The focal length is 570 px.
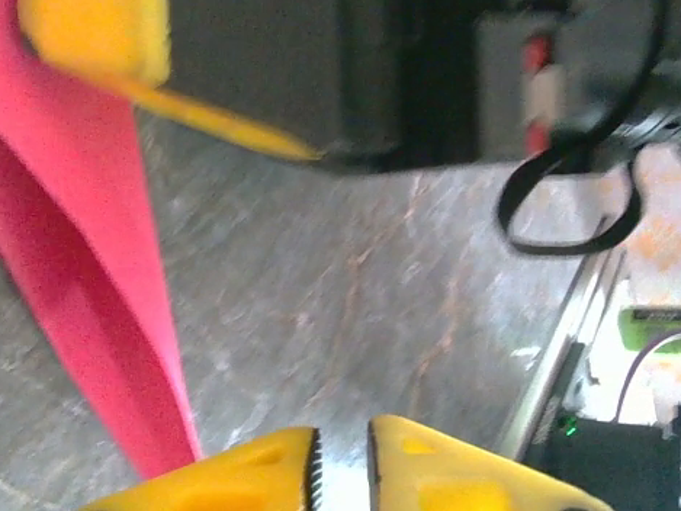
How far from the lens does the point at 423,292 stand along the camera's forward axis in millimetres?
255

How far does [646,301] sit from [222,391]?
58.9cm

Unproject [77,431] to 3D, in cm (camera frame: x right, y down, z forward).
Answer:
(-5.8, 3.9, 12.7)

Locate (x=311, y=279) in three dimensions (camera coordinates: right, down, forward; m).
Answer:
(-0.010, 0.008, 0.194)

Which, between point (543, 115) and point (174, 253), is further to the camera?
point (174, 253)

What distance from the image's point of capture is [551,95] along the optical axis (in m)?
0.098

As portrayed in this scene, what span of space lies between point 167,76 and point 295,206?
0.298 feet

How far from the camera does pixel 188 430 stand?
0.477 feet

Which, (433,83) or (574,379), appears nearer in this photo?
(433,83)

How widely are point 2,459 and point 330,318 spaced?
11.0 centimetres

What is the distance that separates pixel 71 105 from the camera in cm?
12.3

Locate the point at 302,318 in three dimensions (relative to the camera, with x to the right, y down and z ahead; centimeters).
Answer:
(-1.2, 2.1, 18.9)

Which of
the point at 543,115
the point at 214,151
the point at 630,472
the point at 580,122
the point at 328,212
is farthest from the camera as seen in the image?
the point at 630,472

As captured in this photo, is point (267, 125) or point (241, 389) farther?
point (241, 389)

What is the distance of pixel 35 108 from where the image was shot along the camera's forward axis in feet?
0.381

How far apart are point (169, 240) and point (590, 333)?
0.424 meters

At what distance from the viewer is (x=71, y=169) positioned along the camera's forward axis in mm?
122

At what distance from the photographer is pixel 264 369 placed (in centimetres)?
17.4

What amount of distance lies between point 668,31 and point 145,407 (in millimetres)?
147

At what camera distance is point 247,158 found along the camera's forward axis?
0.172m

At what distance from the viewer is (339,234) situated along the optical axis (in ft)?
0.680

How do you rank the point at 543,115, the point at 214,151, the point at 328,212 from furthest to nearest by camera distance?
the point at 328,212
the point at 214,151
the point at 543,115

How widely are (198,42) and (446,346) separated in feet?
0.667
